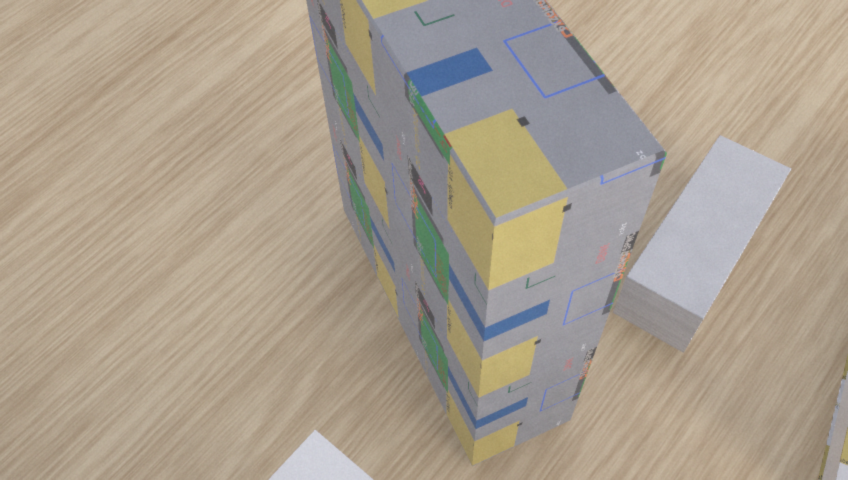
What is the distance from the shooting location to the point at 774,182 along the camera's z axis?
0.43 metres

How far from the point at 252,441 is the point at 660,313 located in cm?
20.6

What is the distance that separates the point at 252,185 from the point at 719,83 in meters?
0.29

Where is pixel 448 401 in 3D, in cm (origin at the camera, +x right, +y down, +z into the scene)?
(1.1, 7.4, 38.5)

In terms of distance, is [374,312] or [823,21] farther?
[823,21]

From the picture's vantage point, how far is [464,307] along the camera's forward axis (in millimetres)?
284

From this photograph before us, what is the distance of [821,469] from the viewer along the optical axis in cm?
38.7

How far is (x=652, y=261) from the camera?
1.328 ft

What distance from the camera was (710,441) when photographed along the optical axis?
0.40 metres

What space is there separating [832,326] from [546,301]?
22.8cm

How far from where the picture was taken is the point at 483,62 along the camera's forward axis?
24.6 cm

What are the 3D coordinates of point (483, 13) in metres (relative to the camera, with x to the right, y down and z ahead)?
(0.018, -0.069, 0.257)

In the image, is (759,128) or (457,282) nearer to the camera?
(457,282)

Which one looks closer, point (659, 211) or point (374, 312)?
point (374, 312)

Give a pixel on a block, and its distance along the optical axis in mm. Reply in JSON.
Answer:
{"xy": [699, 242], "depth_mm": 410}

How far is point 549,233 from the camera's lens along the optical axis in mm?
235

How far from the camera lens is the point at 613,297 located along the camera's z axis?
0.30 meters

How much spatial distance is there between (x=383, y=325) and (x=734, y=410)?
17.7 cm
